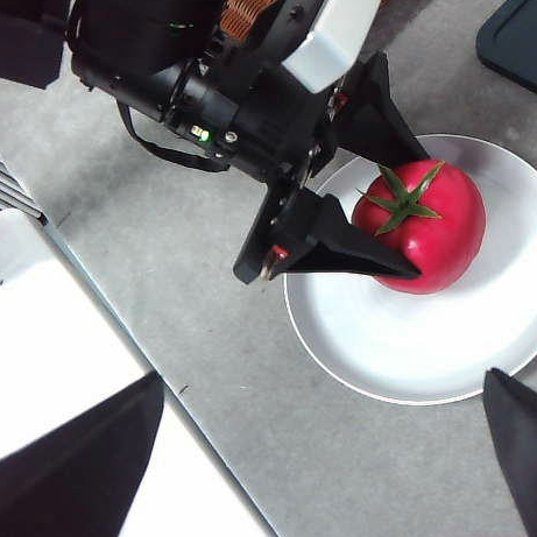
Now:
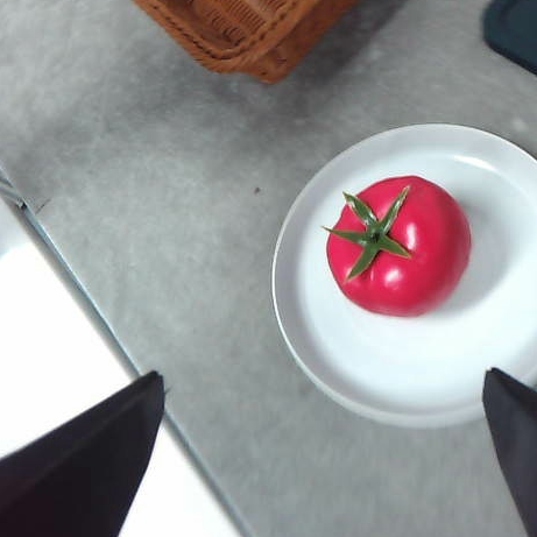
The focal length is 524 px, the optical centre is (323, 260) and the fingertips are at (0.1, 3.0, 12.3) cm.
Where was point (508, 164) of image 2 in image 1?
[505, 170]
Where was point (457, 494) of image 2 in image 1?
[461, 473]
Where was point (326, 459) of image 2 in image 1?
[338, 444]
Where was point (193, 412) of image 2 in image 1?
[210, 406]
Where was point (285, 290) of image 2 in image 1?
[296, 285]
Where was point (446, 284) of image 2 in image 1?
[462, 260]
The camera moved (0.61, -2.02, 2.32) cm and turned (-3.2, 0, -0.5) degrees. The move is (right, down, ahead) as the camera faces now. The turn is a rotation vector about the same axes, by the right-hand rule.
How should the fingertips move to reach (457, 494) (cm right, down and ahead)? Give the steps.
Same point in image 1: (461, 473)
Lens distortion: small
Corrected for the turn = (461, 473) rotated by (3.2, 0, 0.5) degrees = (456, 441)
Shift in y = 441 - 494 = -53 px
Pixels from centre = 441 - 260 = 181 px
Depth = (focal length * move down - pixels from centre * move ahead) / shift = (524 * (-2.02) - 181 * 2.32) / (-53) = (-1058.48 - 419.92) / (-53) = -1478.4 / (-53) = 27.9 cm
Right of the camera = (x - centre x) * depth / focal length = (457 - 323) * 27.9 / 524 = 7.1 cm
Down from the camera = (y - centre y) * depth / focal length = (494 - 260) * 27.9 / 524 = 12.5 cm
Offset = (right, down, depth) - fingertips = (7.1, 12.5, 27.9) - (0.1, 3.0, 12.3) = (7.0, 9.5, 15.6) cm
Between the fingers? no
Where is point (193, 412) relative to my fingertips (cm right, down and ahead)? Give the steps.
Same point in image 1: (210, 406)
Lens distortion: small
Corrected for the turn = (210, 406) rotated by (3.2, 0, 0.5) degrees = (210, 374)
Shift in y = 374 - 412 = -38 px
Pixels from centre = 374 - 260 = 114 px
Depth = (focal length * move down - pixels from centre * move ahead) / shift = (524 * (-2.02) - 114 * 2.32) / (-38) = (-1058.48 - 264.48) / (-38) = -1322.96 / (-38) = 34.8 cm
Right of the camera = (x - centre x) * depth / focal length = (193 - 323) * 34.8 / 524 = -8.6 cm
Down from the camera = (y - centre y) * depth / focal length = (412 - 260) * 34.8 / 524 = 10.1 cm
Offset = (right, down, depth) - fingertips = (-8.6, 10.1, 34.8) - (0.1, 3.0, 12.3) = (-8.7, 7.1, 22.5) cm
Between the fingers? no
